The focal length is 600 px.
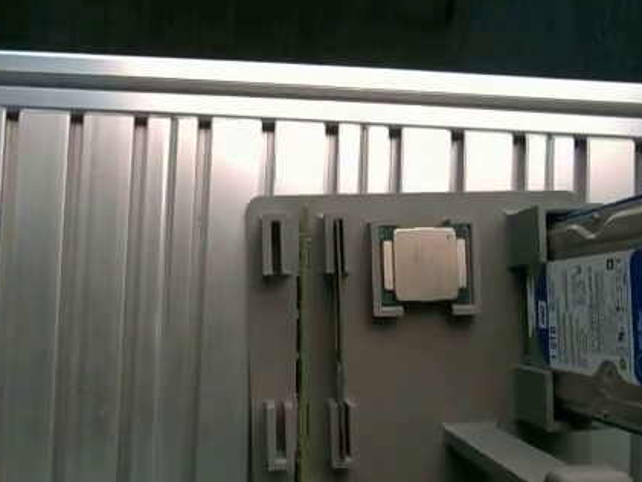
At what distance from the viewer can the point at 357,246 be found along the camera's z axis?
1.202ft

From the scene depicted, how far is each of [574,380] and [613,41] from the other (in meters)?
1.247

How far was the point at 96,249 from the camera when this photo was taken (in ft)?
1.179

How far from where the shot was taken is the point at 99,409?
13.69 inches

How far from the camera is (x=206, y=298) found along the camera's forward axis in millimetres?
361

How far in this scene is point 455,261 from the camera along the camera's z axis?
1.178 feet

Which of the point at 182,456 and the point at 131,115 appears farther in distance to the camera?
the point at 131,115

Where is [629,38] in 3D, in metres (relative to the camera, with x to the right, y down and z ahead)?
(0.653, -0.428, 1.357)

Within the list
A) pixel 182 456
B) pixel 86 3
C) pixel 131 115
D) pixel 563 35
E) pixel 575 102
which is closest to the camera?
pixel 182 456

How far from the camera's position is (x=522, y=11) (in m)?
1.333

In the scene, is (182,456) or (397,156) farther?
(397,156)

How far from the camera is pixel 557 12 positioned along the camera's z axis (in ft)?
4.406

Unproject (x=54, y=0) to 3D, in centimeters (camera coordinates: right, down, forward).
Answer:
(-54.2, -48.7, 120.6)

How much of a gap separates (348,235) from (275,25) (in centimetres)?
100.0

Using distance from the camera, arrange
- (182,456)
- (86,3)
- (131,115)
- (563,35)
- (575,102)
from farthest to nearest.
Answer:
(563,35) → (86,3) → (575,102) → (131,115) → (182,456)

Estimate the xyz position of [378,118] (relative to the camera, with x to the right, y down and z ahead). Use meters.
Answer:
(0.036, -0.077, 0.388)

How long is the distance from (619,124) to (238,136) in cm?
24.4

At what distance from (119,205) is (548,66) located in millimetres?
1181

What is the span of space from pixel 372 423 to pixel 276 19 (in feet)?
3.519

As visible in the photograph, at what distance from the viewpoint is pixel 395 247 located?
35.6 cm

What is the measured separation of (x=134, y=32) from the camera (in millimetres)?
1218

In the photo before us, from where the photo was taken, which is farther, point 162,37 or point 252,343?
point 162,37

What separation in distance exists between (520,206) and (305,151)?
0.450 feet
